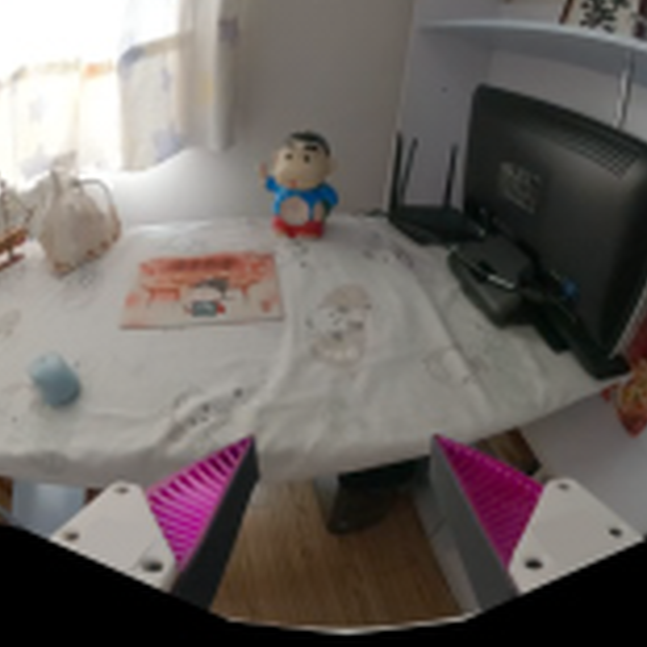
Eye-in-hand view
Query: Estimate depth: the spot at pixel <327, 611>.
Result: Along the camera's viewing axis, the spot at pixel <327, 611> is 82.0 centimetres out.
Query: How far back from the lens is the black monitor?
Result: The black monitor is at a depth of 43.1 centimetres.
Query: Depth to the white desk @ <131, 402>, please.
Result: The z-distance from the camera to the white desk @ <131, 402> is 40.1 centimetres.
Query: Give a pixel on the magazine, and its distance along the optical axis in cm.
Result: <202, 290>, 58.5 centimetres
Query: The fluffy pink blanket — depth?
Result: I don't see a fluffy pink blanket.
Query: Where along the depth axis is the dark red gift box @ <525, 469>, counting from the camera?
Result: I can't find the dark red gift box in this picture.
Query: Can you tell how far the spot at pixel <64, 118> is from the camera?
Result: From the viewpoint of this photo, the spot at pixel <64, 118> is 68.1 centimetres away.
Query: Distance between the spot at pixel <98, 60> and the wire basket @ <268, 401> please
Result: I don't see the wire basket anywhere in the frame.
